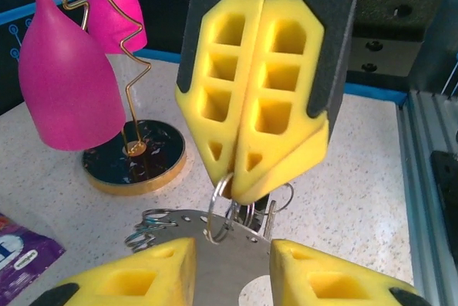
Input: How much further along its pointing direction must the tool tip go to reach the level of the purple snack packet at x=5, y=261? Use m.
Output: 0.151 m.
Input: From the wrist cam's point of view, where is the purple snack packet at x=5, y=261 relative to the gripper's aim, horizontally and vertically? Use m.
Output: 0.240 m left and 0.179 m down.
